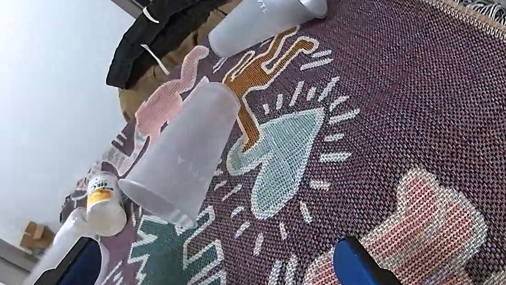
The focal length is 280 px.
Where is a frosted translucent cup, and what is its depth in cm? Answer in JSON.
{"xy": [169, 182], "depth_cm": 24.3}
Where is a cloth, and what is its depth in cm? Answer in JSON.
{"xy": [182, 7], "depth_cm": 62.8}
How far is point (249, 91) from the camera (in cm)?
34.5
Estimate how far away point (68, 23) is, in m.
1.45
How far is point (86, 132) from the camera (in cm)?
190.4
